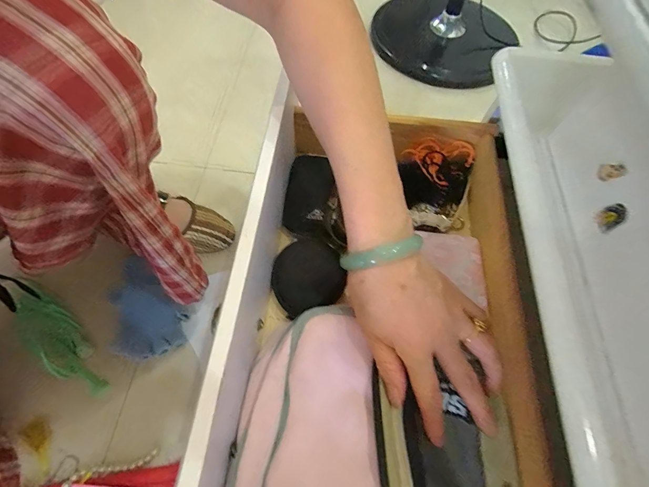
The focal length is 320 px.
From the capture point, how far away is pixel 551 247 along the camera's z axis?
240mm

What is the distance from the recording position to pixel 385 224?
0.769 ft

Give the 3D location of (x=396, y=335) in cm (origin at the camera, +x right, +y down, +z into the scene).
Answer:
(5.2, 6.7, 23.3)

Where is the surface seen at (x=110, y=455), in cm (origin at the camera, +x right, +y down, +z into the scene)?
(-27.5, 27.3, 41.2)

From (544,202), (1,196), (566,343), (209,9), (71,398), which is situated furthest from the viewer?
(209,9)

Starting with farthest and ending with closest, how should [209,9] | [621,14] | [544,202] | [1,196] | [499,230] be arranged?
[209,9], [499,230], [544,202], [1,196], [621,14]

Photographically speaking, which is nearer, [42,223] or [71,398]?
[42,223]

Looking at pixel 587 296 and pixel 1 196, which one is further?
pixel 587 296

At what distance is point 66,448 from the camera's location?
40.9cm

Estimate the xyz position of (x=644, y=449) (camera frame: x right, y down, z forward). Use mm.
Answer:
(173, 112, 173)

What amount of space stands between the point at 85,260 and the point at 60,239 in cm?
35.2

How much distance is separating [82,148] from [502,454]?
14.02 inches

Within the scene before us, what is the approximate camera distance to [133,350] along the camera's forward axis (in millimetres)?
427

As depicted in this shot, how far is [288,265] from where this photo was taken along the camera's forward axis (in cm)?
34.6

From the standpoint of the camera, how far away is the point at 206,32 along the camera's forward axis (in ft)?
2.409

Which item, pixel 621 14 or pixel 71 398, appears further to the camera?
pixel 71 398

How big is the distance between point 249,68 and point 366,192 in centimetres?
69.8

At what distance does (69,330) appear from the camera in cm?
45.7

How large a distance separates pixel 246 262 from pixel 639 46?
0.254 meters

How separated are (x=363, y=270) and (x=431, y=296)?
54 mm

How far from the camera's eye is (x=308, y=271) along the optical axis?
1.132 ft

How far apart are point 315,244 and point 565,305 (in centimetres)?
22.8

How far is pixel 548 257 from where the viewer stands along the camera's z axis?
239 mm
